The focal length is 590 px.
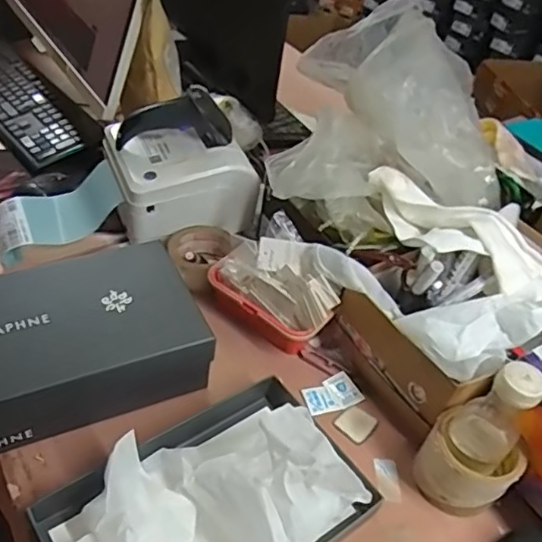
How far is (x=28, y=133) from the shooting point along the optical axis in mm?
971

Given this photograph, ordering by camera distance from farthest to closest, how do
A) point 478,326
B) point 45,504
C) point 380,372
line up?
point 380,372
point 478,326
point 45,504

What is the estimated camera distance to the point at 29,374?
66.1cm

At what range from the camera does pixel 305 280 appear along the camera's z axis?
28.52 inches

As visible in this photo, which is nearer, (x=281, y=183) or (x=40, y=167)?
(x=281, y=183)

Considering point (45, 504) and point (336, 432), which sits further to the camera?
point (336, 432)

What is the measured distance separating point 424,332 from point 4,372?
1.568ft

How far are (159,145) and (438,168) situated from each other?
0.39 meters

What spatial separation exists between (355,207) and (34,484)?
0.49 m

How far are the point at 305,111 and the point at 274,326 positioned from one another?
663 mm

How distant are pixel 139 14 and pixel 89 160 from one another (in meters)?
0.23

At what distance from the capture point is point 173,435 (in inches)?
24.22

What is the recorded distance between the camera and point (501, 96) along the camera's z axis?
6.717ft

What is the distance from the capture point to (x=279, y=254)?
29.88 inches

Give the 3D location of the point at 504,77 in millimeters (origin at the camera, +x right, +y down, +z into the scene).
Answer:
(804, -668, 2152)

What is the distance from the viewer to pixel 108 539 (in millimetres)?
505

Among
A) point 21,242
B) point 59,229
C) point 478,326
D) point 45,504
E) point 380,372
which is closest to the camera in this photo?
point 45,504

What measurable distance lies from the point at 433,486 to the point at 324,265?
10.99 inches

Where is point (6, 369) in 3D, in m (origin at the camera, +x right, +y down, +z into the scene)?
(-0.313, 0.116, 0.663)

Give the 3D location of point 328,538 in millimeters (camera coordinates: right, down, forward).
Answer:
(57, 271, 588)

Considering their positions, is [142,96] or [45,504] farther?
[142,96]

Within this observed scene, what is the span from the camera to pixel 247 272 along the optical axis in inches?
29.05

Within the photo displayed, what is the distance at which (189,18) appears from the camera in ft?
3.47
